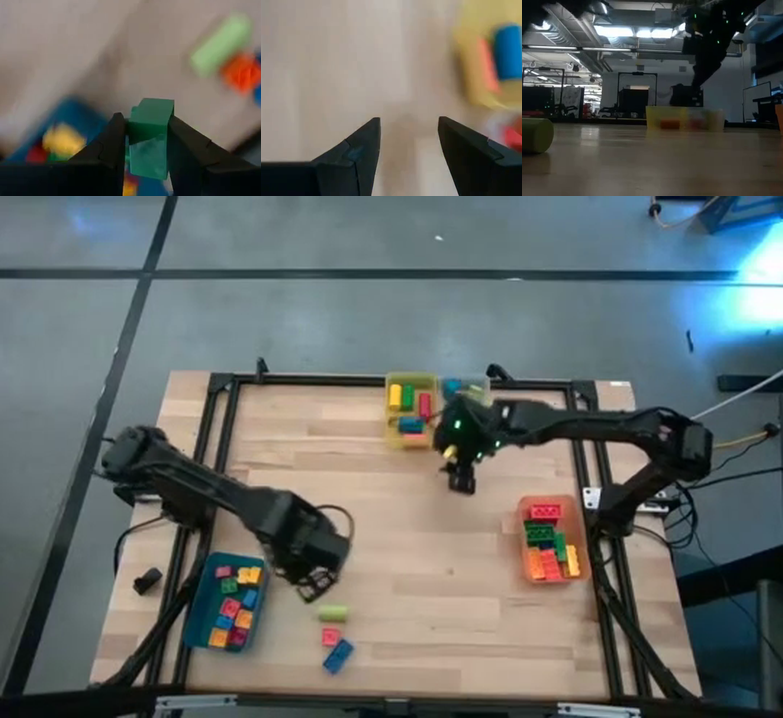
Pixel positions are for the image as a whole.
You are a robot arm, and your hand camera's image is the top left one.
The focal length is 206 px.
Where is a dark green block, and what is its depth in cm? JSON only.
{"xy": [151, 139], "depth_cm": 9.7}
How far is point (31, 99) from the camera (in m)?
0.244
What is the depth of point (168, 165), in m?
0.094
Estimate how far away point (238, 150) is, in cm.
29.0
